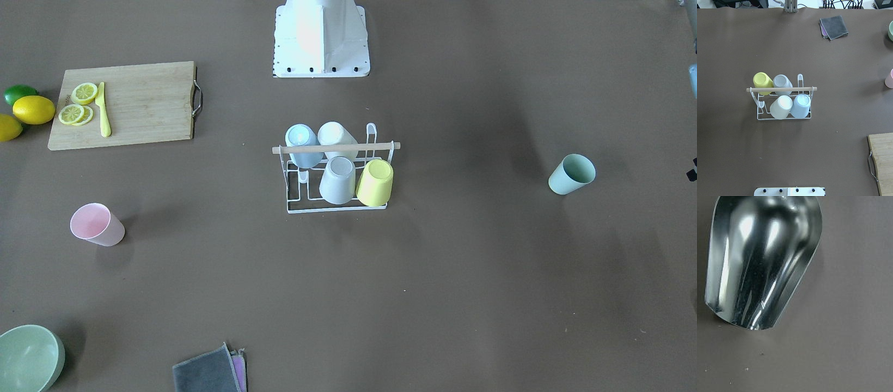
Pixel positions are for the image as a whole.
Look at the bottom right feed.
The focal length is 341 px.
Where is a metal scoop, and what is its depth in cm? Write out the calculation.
Pixel: (763, 249)
Edges: (712, 222), (820, 234)
Size in the image = √((820 − 712)² + (234 − 222)²) = 109 px
Real size ≈ 9.7 cm
Distance = focal length × real size ÷ size in the image = 341 × 9.7 ÷ 109 = 30.3 cm
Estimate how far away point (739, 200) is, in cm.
30.4
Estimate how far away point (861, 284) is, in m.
0.341
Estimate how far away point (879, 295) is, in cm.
34.1
